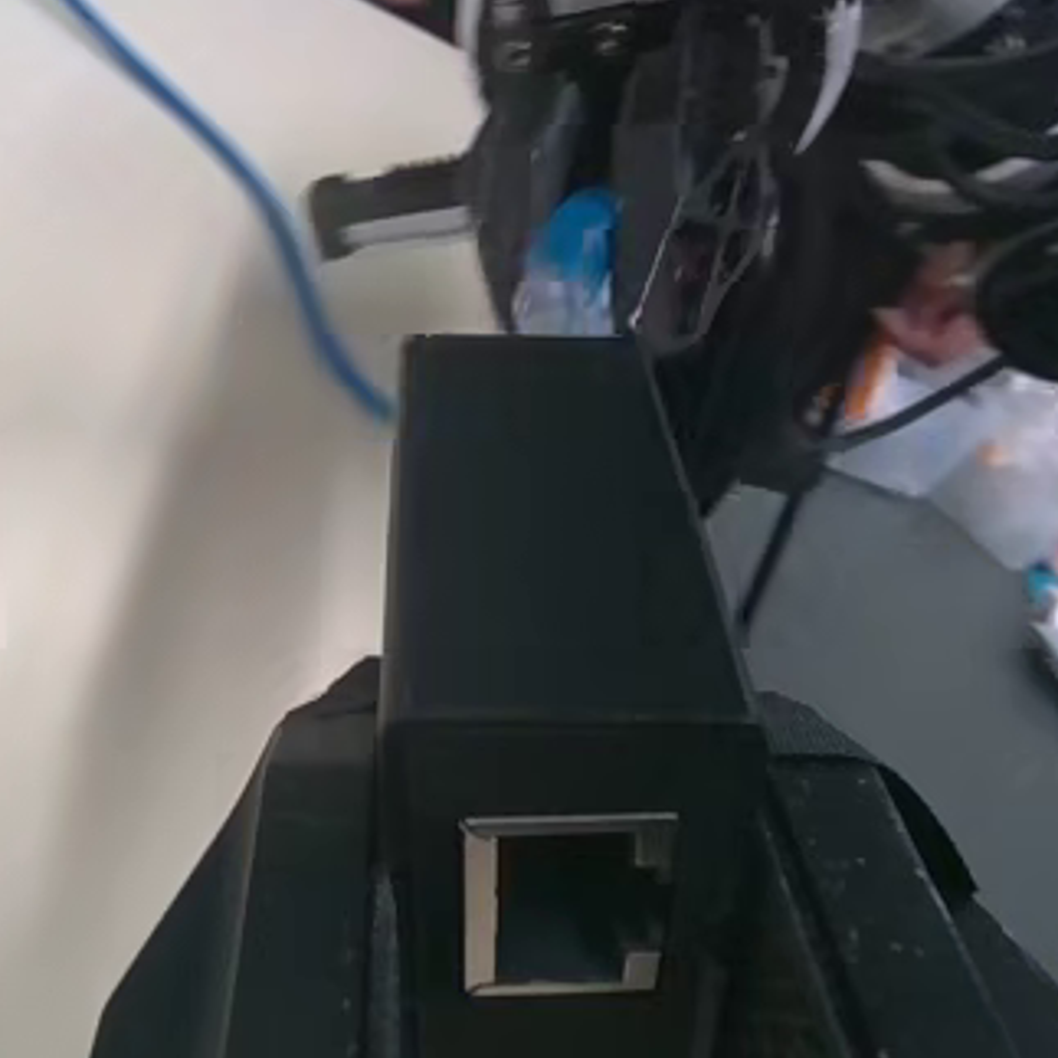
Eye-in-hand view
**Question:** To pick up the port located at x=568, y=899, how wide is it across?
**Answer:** About 1.1 centimeters

